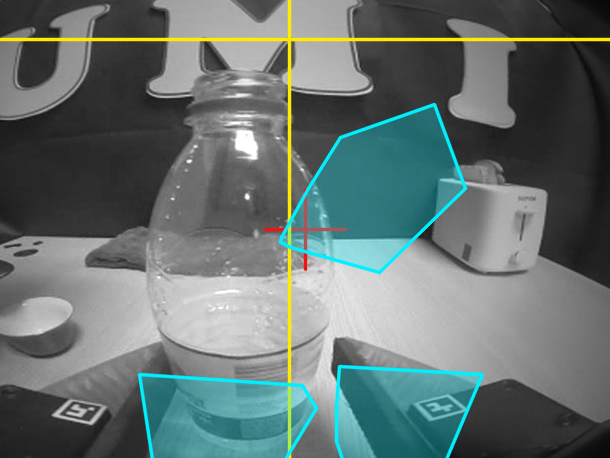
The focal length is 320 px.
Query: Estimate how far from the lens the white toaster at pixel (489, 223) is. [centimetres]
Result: about 42.2 cm
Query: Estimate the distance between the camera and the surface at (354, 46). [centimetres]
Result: about 49.4 cm
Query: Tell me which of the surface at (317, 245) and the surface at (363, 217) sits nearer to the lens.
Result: the surface at (317, 245)
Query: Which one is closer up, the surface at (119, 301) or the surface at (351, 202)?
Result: the surface at (119, 301)
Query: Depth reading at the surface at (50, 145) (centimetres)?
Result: about 42.0 cm
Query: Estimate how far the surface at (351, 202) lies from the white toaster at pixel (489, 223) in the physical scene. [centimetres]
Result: about 26.7 cm
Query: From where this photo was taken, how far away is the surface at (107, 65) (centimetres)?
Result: about 42.9 cm
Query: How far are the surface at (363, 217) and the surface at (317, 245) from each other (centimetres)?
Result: about 51.7 cm
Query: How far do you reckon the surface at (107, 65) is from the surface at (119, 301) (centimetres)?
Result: about 49.4 cm
